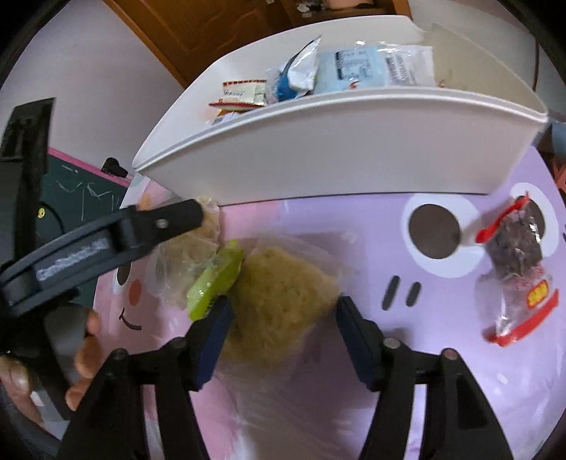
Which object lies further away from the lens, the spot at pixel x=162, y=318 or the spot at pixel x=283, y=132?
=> the spot at pixel x=162, y=318
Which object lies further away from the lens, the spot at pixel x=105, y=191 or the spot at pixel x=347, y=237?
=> the spot at pixel x=105, y=191
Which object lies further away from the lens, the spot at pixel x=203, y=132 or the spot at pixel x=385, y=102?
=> the spot at pixel x=203, y=132
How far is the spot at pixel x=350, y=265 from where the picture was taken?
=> about 5.3 inches
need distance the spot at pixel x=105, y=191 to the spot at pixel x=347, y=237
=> about 28.3 inches
